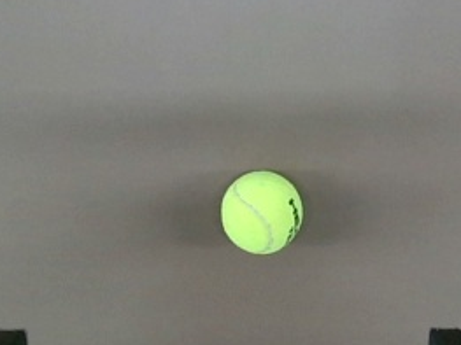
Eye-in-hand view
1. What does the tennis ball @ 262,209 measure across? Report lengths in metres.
About 0.064 metres.
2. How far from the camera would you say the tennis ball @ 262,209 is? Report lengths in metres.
About 0.516 metres.
